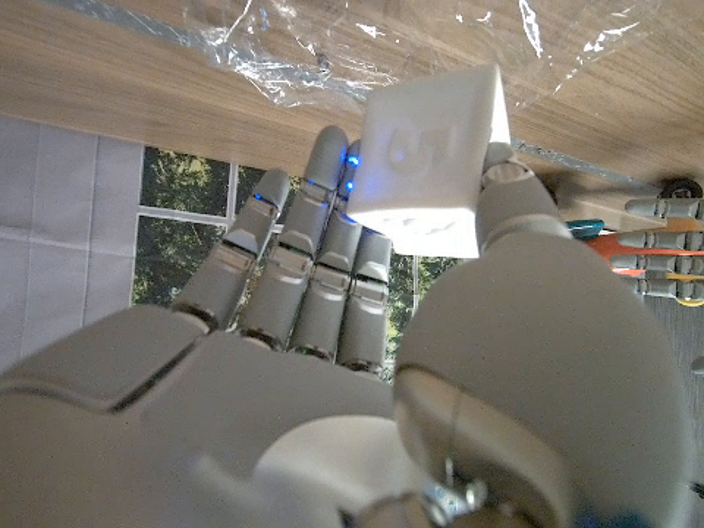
Which is more close to camera, the surface at (2, 360) or the surface at (314, 118)?
the surface at (314, 118)
Check which of the surface at (679, 44) and the surface at (97, 231) is farther from the camera.
the surface at (97, 231)
Camera distance of the surface at (134, 173)? A rough figure will do. Say it as you would aloud.
four hundred forty-five millimetres
Tell me how far into the scene the surface at (159, 203) sits, measured from the camera. A rough figure will do. Say it as you would aloud.
four hundred fifty-six millimetres
Checking: how far is the surface at (207, 200) from my camera right now? A rough figure will do. Say it as you would aloud.
four hundred seventy-nine millimetres
Please compute the straight-line distance between the surface at (679, 44) and the surface at (314, 118). A rough figure will do. Say it as you would aloud.
two hundred seventy-six millimetres
How far is the surface at (97, 231) located from the surface at (207, 200)? A rough figure will do. Say it as you would aloud.
one hundred thirty-seven millimetres
